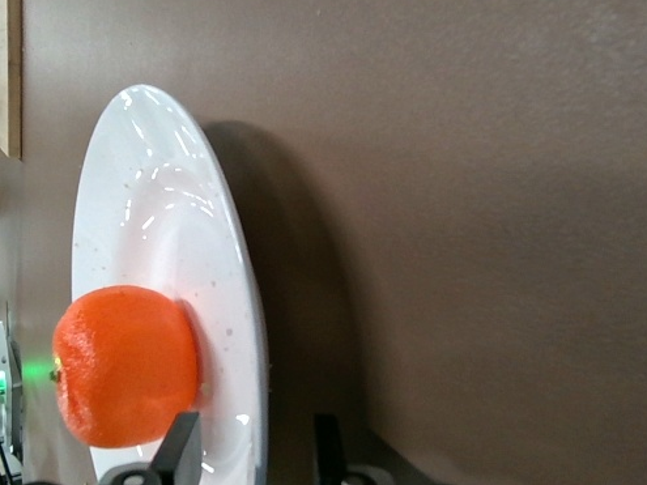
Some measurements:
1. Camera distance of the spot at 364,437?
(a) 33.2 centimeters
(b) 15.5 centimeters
(b)
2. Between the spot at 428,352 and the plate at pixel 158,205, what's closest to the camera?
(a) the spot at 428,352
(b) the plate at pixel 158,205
(a)
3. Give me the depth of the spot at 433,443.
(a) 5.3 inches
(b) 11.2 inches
(a)
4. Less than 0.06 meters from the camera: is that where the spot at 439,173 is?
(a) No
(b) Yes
(a)
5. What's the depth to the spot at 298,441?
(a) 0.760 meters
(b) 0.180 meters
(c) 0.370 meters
(b)
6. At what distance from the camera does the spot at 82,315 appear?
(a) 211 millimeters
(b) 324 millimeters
(a)
